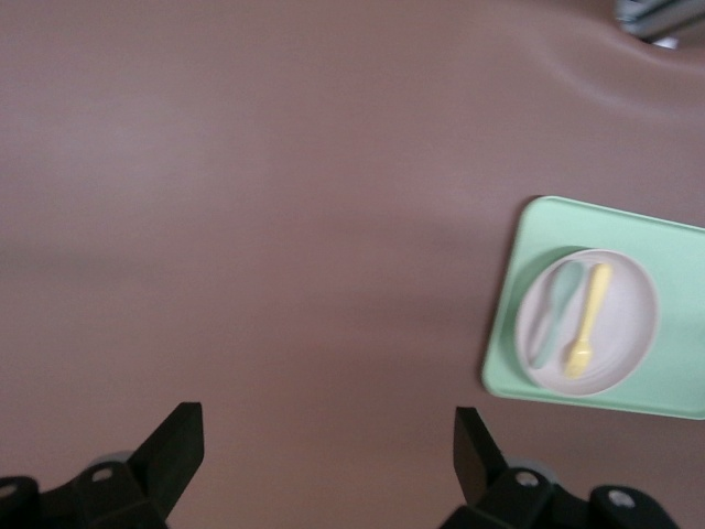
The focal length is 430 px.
Seen from the camera, the plate seen at (x=630, y=313) lies at a depth of 22.3 inches.
Pixel (x=461, y=262) has a depth from the camera of 21.0 inches.
Measured point to point, the plate seen at (x=630, y=313) and pixel (x=317, y=464) are 18.1 inches apart.
The direct distance between pixel (x=461, y=262) and pixel (x=227, y=331) works out to 11.7 inches.
Going straight from pixel (x=98, y=392) to pixel (x=679, y=230) covers 30.0 inches.
Measured from the camera, pixel (x=235, y=213) is 19.1 inches away.
In the real scene, pixel (x=589, y=360) and pixel (x=235, y=213) are separated by 19.5 inches, point to point.
